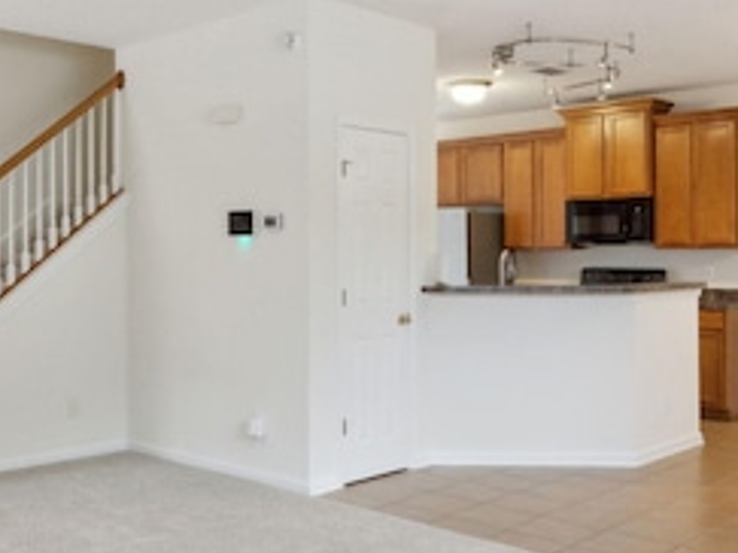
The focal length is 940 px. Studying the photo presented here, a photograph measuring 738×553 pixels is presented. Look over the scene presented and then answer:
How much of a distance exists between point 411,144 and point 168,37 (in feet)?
5.70

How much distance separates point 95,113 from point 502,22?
2.87 metres

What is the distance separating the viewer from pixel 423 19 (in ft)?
19.3

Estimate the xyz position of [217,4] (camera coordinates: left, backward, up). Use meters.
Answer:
(0.89, -5.36, 1.58)

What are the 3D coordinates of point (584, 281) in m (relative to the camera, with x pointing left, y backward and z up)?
(-1.89, -8.74, -0.03)

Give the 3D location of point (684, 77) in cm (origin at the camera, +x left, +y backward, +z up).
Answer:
(-249, -787, 160)

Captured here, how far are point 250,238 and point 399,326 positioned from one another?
1124mm

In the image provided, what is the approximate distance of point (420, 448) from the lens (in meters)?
6.09

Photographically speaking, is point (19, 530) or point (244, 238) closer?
point (19, 530)

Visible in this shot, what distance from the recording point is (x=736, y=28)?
6.28 m

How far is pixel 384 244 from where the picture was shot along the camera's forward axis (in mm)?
5842

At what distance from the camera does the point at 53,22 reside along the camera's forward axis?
18.8 ft

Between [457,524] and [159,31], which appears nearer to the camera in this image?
[457,524]

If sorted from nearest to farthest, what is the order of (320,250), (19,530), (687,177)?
(19,530)
(320,250)
(687,177)

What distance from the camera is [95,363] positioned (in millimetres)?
6151

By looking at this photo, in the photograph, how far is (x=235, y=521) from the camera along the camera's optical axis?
4.73 metres

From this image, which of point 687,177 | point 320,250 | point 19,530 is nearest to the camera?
point 19,530

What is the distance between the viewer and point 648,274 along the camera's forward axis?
28.2 ft

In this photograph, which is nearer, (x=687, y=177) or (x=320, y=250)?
(x=320, y=250)

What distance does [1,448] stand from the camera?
5635mm

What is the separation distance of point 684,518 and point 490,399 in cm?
149

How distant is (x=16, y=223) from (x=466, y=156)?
460cm

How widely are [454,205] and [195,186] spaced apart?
13.8ft
